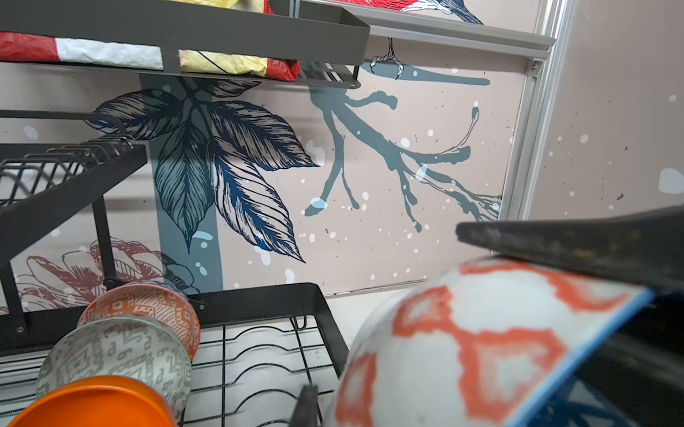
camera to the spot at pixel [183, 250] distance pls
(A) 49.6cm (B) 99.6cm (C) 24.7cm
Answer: A
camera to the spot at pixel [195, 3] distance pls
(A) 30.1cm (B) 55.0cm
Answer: A
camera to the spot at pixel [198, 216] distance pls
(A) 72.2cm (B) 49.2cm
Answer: B
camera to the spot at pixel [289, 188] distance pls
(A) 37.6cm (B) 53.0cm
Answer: B
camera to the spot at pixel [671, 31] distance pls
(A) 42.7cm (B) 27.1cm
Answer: A
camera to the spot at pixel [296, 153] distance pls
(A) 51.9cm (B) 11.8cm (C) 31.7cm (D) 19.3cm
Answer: A
